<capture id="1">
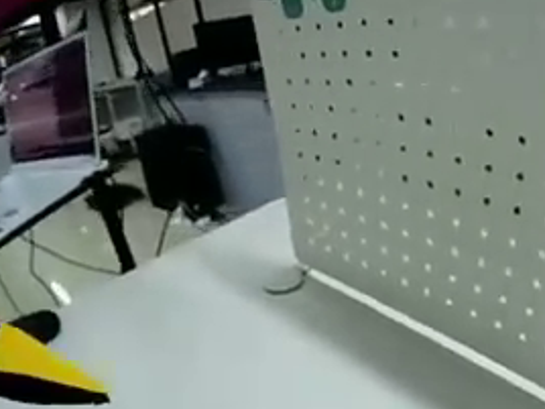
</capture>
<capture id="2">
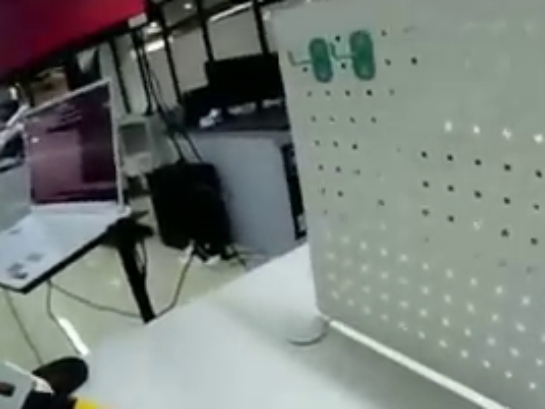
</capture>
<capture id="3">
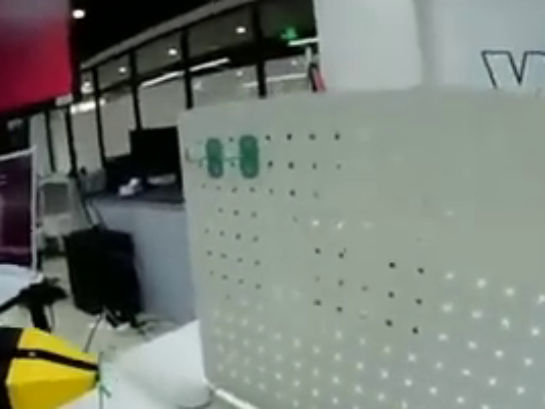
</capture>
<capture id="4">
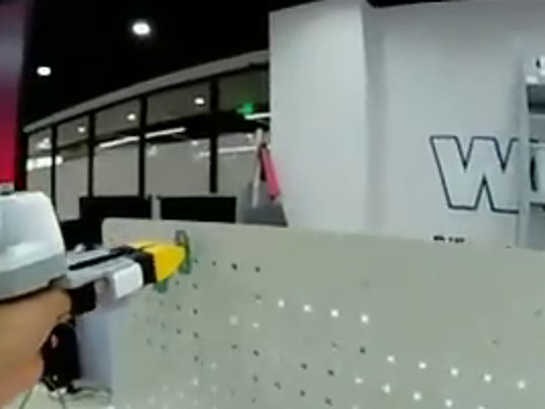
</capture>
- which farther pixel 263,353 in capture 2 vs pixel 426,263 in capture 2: pixel 263,353 in capture 2
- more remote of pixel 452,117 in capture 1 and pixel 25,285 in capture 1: pixel 25,285 in capture 1
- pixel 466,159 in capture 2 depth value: 1 foot
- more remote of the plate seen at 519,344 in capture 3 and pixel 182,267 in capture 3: pixel 182,267 in capture 3
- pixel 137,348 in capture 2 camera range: 2 feet
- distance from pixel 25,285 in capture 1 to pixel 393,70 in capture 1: 9 feet
